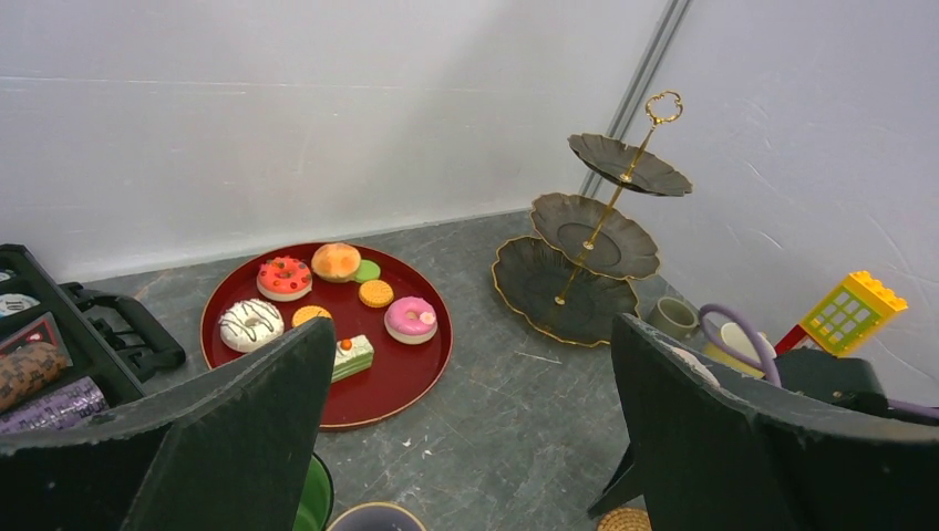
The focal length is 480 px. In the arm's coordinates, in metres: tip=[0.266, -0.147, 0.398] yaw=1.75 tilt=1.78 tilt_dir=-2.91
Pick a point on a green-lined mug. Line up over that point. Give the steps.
Green-lined mug: at (316, 498)
Spot straight below the gripper: below the image
Offset right in the image ≈ -0.055 m
Offset up in the image ≈ 0.073 m
Image right, in the arm's axes = (cos(yaw), sin(yaw)) = (cos(1.75), sin(1.75)) = (-0.178, 0.984)
Image up, in the arm's axes = (-sin(yaw), cos(yaw)) = (-0.984, -0.178)
Move = offset right * image right + offset up * image up = -0.055 * (-0.178, 0.984) + 0.073 * (-0.984, -0.178) = (-0.062, -0.067) m
Goal = tip + move = (0.266, -0.147) + (-0.062, -0.067) = (0.204, -0.214) m
Distance to move = sqrt((-0.062)^2 + (-0.067)^2) = 0.091 m
Already lined up (within 0.02 m)? 0.091 >= 0.02, so no
